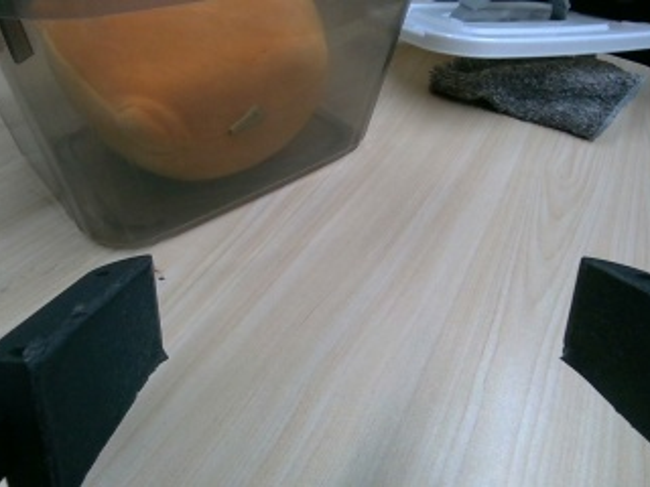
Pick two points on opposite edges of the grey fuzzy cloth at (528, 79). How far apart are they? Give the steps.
True span ≈ 14.4 cm
Edge pixels: (460, 59), (620, 107)
Apparent span = √((620 − 460)² + (107 − 59)²) = 167 px
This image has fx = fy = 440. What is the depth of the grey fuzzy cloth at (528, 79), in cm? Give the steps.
Distance from the camera = focal length × true span ÷ apparent span = 440 × 14.4 ÷ 167 = 37.9 cm
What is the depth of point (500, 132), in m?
0.354
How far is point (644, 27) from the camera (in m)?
0.360
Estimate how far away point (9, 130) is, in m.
0.264
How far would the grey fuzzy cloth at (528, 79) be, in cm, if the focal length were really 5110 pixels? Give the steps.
Distance from the camera = focal length × true span ÷ apparent span = 5110 × 14.4 ÷ 167 = 440.6 cm
